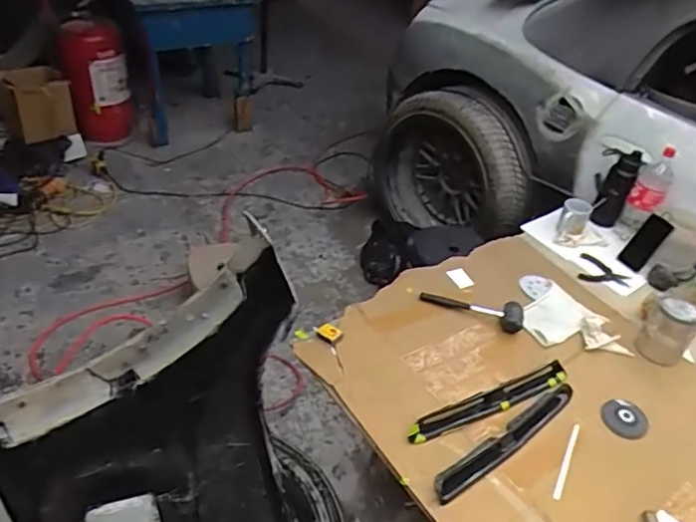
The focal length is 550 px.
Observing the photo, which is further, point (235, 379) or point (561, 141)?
point (561, 141)

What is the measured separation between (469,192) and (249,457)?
4.984 ft

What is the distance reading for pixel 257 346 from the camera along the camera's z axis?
39.38 inches

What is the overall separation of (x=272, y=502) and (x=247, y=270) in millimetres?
474

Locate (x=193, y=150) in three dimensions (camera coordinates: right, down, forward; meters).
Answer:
(-0.783, -0.558, 2.812)

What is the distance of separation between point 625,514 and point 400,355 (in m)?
0.521

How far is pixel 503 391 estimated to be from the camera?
1.186 m

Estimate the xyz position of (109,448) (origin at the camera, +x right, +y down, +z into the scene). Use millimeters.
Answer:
(-404, 318, 937)

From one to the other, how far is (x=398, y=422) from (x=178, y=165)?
2.030m

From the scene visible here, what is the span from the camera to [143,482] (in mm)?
962

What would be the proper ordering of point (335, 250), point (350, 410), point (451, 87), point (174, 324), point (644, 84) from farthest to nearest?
1. point (335, 250)
2. point (451, 87)
3. point (644, 84)
4. point (350, 410)
5. point (174, 324)

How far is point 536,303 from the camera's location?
56.50 inches

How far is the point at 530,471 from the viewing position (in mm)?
1054

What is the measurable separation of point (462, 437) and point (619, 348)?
494 millimetres

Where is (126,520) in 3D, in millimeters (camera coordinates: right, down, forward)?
(-365, 428, 914)

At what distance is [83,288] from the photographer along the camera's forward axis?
6.652 feet

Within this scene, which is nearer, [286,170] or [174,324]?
[174,324]

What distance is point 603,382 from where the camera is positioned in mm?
1232

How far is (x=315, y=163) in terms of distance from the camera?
9.676 feet

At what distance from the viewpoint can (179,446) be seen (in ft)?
3.282

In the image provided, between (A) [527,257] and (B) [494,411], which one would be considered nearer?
(B) [494,411]

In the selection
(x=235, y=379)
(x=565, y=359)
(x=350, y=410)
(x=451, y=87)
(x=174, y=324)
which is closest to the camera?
(x=174, y=324)

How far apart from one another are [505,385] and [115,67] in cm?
229.1
